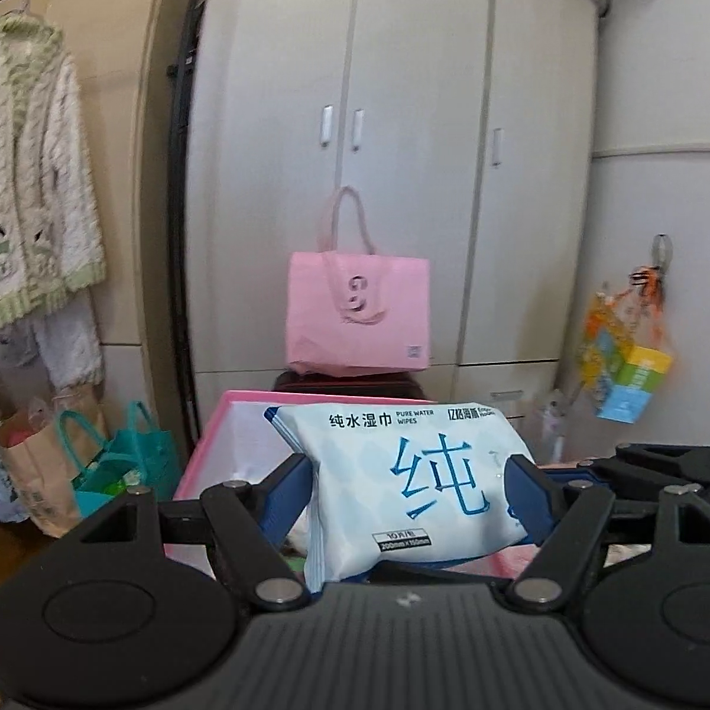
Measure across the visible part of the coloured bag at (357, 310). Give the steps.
Actual size ≈ 42.2 cm
Edge pixels: (357, 193), (357, 375)
Size in the image = 375 − 193 = 182 px
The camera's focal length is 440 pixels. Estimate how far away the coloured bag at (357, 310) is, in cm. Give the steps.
Distance from the camera = focal length × actual size ÷ size in the image = 440 × 42.2 ÷ 182 = 102.0 cm
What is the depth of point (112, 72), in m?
0.752
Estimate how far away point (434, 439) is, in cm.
16.6
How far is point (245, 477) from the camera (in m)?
0.424
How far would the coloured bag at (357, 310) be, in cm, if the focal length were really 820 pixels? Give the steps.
Distance from the camera = focal length × actual size ÷ size in the image = 820 × 42.2 ÷ 182 = 190.1 cm
